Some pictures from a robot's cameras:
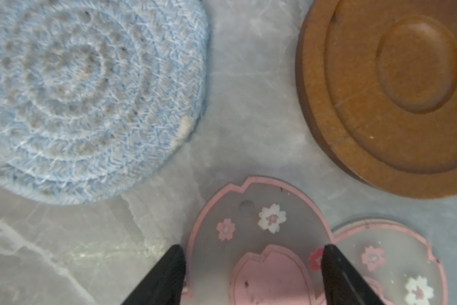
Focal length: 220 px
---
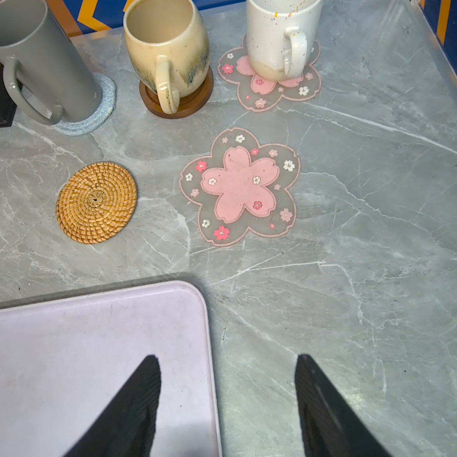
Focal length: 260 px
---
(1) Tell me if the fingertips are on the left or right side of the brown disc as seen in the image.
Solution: Right
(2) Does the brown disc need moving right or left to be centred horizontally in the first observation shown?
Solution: Left
